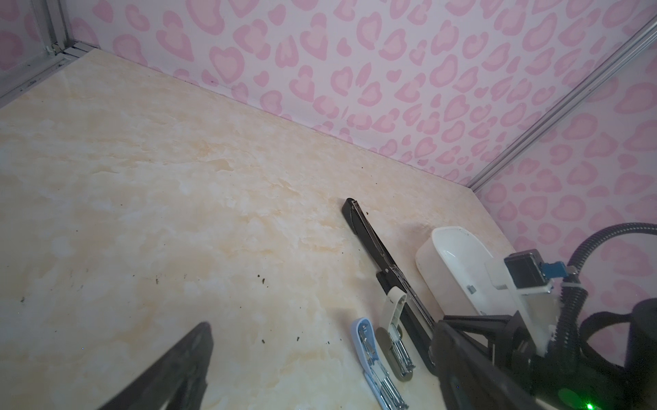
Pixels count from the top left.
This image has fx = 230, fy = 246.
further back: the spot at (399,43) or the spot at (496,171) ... The spot at (496,171).
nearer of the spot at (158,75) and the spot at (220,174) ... The spot at (220,174).
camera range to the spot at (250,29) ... 480 mm.
